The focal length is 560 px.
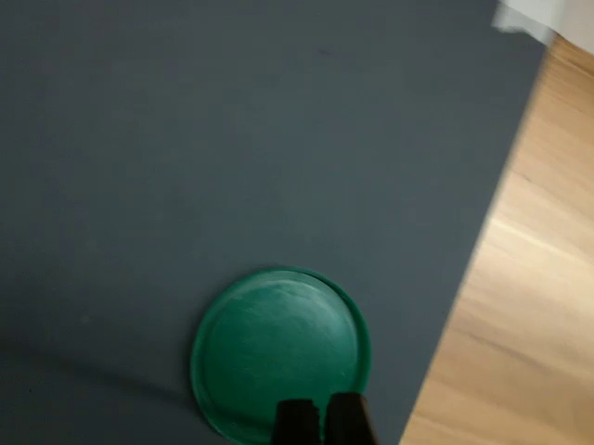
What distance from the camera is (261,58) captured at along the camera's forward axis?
284mm

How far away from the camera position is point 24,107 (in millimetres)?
260

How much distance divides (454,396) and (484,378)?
20mm

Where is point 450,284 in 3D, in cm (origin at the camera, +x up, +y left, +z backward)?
(-3.4, -8.4, -31.0)

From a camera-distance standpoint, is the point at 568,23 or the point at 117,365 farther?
the point at 568,23

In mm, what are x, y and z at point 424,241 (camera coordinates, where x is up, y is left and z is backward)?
(-11, -69, -307)

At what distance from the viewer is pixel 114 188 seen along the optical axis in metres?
0.27

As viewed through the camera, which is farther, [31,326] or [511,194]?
[511,194]

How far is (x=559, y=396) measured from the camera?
329mm

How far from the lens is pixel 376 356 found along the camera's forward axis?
29.8 cm

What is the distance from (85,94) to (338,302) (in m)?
0.16

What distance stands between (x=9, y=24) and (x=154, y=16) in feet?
0.21

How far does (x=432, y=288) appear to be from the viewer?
309 mm

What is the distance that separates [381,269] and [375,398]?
0.07 meters

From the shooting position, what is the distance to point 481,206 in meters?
0.31

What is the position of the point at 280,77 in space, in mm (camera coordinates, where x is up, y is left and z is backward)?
(74, 8, -286)

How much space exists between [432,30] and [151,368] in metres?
0.23

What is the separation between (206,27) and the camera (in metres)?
0.28

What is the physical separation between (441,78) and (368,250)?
10.2 cm

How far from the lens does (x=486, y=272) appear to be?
0.32m
